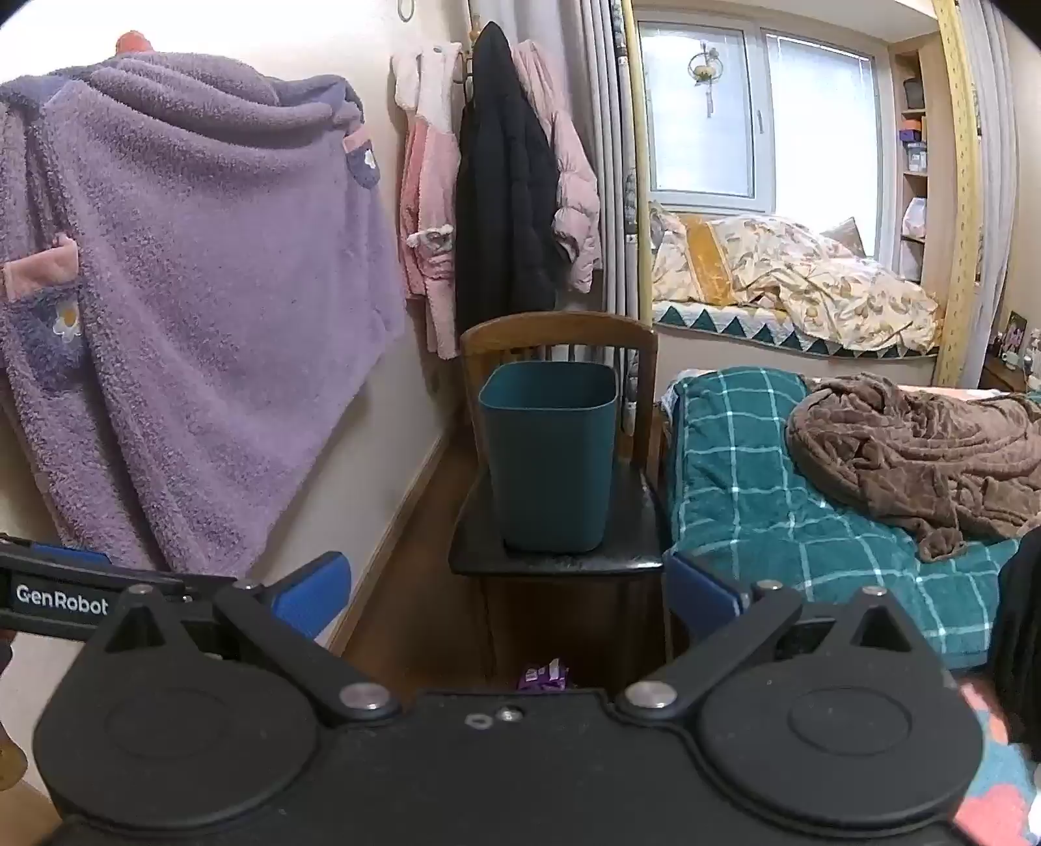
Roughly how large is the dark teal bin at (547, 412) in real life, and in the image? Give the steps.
Real size: about 35.8 cm
Edge pixels: (544, 551), (548, 361)
Apparent size = sqrt((548 - 544)^2 + (551 - 361)^2) = 190 px
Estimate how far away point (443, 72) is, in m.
1.274
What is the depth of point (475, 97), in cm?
121.4
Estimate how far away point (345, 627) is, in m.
1.245
